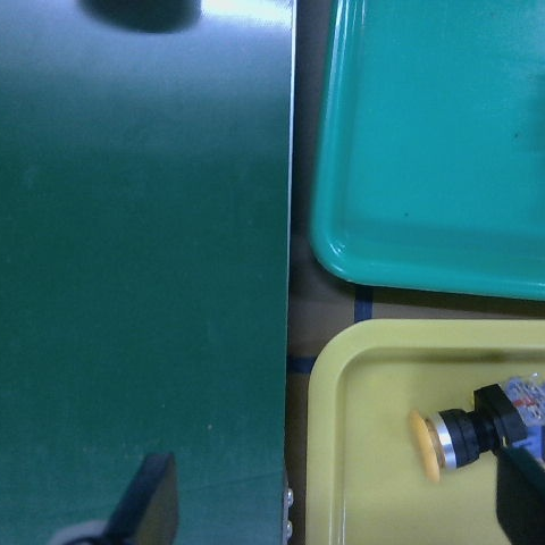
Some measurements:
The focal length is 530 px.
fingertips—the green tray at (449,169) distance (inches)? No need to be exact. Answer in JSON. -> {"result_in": 7}
